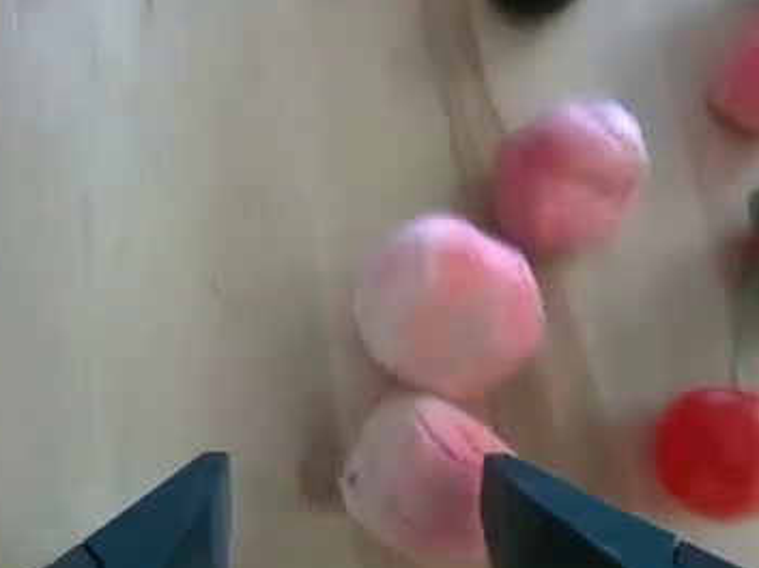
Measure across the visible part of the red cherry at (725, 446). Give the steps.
Actual size ~ 2.3 cm
Edges: (725, 390), (725, 519)
Apparent size = 519 - 390 = 129 px
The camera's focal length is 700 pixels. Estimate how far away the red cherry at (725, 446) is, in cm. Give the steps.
Depth = focal length * actual size / apparent size = 700 * 2.3 / 129 = 12.5 cm
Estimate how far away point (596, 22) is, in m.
0.166
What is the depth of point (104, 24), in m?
0.158
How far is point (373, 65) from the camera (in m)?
0.159
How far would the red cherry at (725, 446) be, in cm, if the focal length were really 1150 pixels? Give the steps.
Depth = focal length * actual size / apparent size = 1150 * 2.3 / 129 = 20.5 cm
